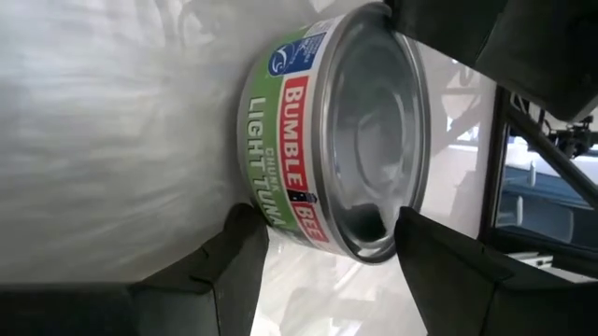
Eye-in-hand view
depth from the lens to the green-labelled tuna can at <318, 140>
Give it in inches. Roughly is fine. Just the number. 3
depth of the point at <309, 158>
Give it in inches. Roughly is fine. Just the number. 3
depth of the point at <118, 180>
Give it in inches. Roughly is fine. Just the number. 3
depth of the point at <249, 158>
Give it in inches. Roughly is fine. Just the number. 3
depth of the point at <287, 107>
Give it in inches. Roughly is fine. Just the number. 3
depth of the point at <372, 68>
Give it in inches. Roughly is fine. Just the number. 4
